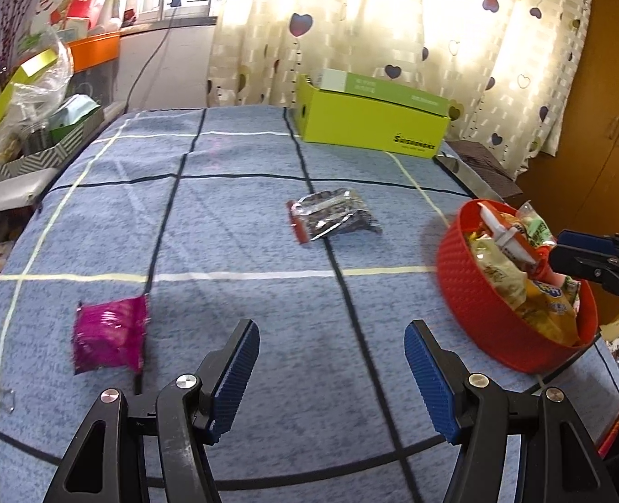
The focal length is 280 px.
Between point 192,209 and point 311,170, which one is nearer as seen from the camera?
point 192,209

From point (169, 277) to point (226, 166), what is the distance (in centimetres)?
19.0

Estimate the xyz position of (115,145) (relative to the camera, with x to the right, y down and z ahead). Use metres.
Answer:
(-0.324, -0.173, 0.359)

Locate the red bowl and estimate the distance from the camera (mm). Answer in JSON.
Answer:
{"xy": [482, 308], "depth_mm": 196}

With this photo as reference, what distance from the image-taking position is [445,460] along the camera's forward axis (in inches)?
5.30

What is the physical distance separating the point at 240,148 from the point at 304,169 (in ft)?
0.338

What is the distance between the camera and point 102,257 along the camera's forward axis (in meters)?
0.209

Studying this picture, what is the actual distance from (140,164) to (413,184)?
1.308 feet

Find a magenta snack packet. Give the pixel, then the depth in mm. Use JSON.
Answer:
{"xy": [108, 341], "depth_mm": 138}

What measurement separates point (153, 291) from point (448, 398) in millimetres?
212

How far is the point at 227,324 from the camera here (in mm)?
193

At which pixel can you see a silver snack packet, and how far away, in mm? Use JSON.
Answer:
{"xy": [331, 217], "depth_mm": 278}

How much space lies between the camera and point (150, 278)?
20.7cm

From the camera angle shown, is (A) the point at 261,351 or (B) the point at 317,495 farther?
(A) the point at 261,351

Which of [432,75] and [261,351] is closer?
[261,351]

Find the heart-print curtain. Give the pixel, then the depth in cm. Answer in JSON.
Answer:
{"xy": [423, 38], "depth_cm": 56.3}

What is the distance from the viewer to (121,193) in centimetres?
27.6

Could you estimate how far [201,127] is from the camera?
0.435 m

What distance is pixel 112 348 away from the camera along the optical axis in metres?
0.139

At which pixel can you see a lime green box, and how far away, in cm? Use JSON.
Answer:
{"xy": [368, 123], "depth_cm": 43.4}

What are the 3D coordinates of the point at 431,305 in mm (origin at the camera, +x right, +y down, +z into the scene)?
(111, 50, 235)

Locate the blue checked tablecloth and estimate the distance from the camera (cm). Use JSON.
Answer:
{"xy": [240, 230], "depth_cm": 26.5}

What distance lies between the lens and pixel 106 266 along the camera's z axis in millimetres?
204
